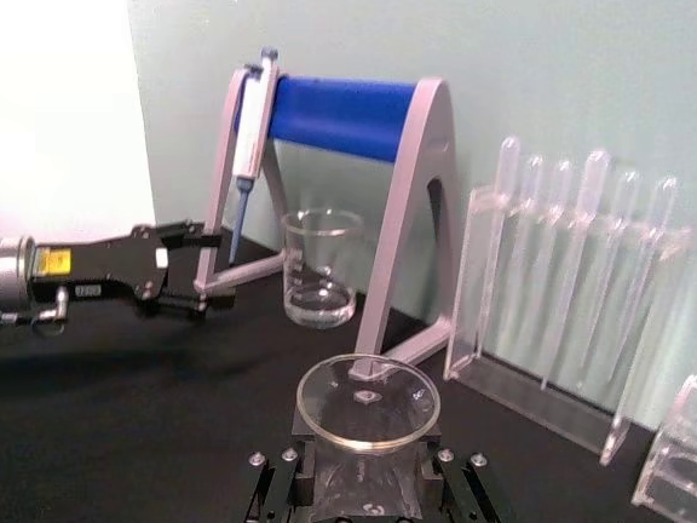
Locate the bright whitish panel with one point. <42, 99>
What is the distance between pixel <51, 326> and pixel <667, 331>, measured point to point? 19.0 inches or so.
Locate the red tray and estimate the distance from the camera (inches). I can't find the red tray in this picture.
